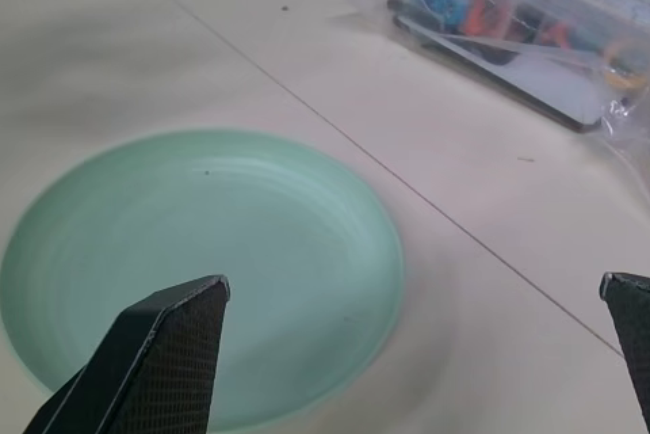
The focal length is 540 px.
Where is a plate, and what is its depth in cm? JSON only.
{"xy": [171, 209], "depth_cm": 31.4}
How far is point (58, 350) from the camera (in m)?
0.238
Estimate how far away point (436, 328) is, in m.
0.286
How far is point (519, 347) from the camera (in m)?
0.286
